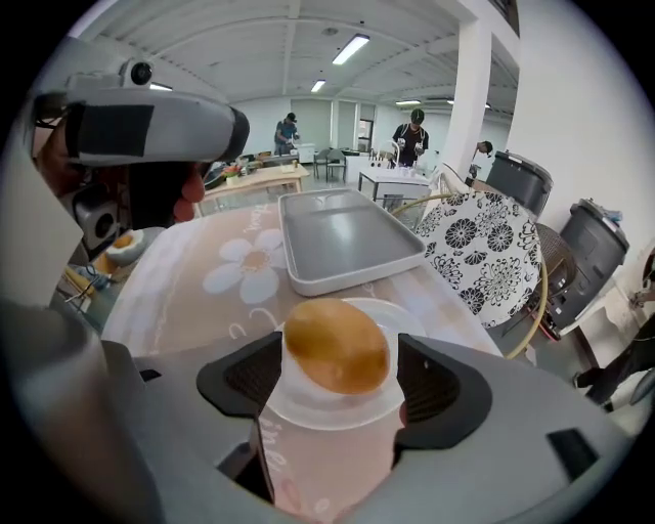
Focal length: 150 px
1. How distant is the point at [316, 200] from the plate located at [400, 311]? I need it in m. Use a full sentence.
The plate located at [400, 311] and the point at [316, 200] are 0.33 m apart.
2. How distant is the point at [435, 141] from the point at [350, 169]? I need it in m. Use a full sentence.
The point at [350, 169] and the point at [435, 141] are 3.45 m apart.
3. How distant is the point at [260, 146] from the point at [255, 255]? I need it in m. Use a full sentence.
The point at [255, 255] and the point at [260, 146] are 6.17 m apart.
